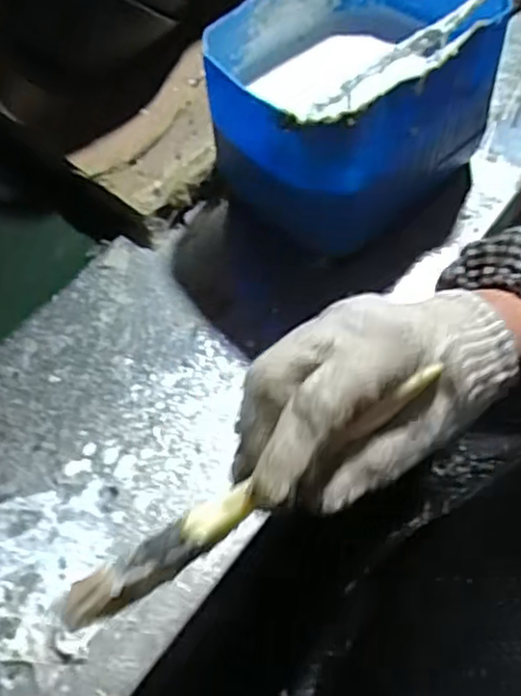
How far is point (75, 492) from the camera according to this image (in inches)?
16.48

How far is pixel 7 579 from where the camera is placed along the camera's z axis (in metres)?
0.392

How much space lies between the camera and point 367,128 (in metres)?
0.407

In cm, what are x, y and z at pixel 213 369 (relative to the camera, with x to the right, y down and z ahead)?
(-3.0, 1.4, 46.0)

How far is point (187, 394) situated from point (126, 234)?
153mm

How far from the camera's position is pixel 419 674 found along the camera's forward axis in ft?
1.062

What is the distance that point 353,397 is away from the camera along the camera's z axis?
0.885ft

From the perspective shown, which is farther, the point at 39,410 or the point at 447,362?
the point at 39,410

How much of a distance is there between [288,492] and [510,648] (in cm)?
10.7

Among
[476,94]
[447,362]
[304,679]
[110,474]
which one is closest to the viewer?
[447,362]

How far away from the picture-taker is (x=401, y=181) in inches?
18.43

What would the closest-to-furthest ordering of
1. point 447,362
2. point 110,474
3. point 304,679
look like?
point 447,362, point 110,474, point 304,679

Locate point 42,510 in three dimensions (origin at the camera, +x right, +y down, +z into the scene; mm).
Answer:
(-126, 94, 414)

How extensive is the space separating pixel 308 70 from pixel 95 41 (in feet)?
0.529

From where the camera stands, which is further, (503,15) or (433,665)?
(503,15)

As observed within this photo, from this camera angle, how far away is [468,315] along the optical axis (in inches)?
12.71

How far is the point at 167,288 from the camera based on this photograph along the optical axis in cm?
49.7

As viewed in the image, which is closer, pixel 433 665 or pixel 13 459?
pixel 433 665

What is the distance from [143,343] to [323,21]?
0.292 meters

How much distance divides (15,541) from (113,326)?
151 millimetres

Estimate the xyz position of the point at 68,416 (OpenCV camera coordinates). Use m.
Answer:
(-0.120, 0.043, 0.446)

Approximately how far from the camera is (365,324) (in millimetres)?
294

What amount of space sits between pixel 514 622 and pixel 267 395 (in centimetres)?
13.3
